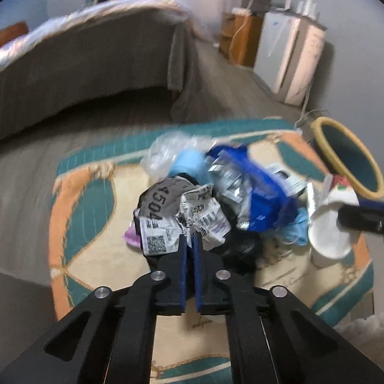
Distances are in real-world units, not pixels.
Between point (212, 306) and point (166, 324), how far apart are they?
0.146 meters

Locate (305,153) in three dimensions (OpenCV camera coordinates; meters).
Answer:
(0.234, -0.080, 0.317)

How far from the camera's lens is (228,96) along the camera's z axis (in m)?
0.885

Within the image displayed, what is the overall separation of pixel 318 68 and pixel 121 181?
1.221 metres

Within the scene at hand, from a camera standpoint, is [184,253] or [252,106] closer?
[184,253]

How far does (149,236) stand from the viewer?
126mm

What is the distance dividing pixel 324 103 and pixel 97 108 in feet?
4.157

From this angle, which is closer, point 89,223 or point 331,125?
point 89,223

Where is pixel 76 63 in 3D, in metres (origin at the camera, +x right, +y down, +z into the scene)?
(-0.446, -0.503, 0.464)

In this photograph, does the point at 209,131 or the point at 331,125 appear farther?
the point at 331,125

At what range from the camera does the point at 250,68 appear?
1.253 meters

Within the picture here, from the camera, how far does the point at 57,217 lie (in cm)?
21.8

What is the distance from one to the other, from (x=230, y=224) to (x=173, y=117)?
2.114 feet

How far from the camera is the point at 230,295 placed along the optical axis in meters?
0.065

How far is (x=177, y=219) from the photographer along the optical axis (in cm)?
13.8

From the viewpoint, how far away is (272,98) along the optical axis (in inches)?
36.09

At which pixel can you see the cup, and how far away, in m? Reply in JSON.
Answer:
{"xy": [329, 230], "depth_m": 0.112}

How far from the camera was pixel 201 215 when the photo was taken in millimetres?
147
